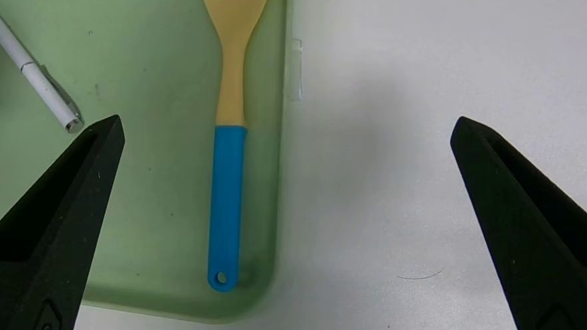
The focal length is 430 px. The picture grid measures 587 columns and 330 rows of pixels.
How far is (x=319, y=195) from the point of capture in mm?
214

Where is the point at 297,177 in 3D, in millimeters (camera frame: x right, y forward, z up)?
(1, 215, -6)

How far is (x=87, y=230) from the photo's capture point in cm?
9.6

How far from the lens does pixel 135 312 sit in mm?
218

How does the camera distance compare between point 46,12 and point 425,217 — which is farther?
point 46,12

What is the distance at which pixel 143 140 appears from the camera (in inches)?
8.79

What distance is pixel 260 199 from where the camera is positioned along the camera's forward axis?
21.5cm

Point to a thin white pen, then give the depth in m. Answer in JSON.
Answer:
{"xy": [9, 45], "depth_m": 0.226}

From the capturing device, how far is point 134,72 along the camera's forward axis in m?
0.224

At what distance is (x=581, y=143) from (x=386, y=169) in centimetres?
8.3

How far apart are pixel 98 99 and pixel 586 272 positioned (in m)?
0.221

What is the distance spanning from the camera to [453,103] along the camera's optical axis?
8.18 inches

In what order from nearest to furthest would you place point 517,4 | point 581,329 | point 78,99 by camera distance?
point 581,329, point 517,4, point 78,99

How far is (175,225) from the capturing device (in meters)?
0.221

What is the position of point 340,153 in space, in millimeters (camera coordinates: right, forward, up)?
(22, 213, 6)

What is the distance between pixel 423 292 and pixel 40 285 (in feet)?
0.575

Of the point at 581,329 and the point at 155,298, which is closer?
the point at 581,329

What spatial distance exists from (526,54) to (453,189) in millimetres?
69
